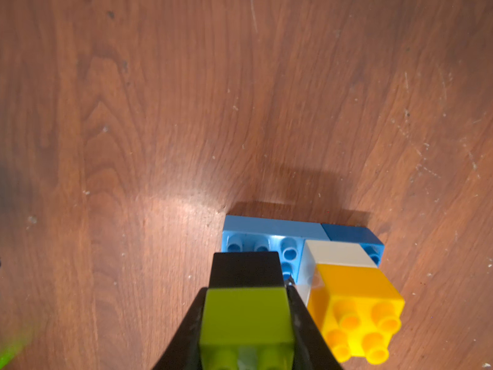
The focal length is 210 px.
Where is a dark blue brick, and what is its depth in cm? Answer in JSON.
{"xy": [353, 234], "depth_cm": 12.7}
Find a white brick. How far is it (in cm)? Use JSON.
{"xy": [337, 253], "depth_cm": 10.5}
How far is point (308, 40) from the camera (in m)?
0.11
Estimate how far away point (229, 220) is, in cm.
12.6
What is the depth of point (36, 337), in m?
0.16
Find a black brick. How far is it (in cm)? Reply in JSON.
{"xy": [246, 269], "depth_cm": 8.9}
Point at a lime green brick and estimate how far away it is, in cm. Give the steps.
Pixel: (246, 317)
Opposite edges: (201, 328), (292, 328)
Apparent size = 292 - 201 = 91 px
Actual size: about 3.0 cm
Depth = focal length * actual size / apparent size = 210 * 3.0 / 91 = 6.9 cm
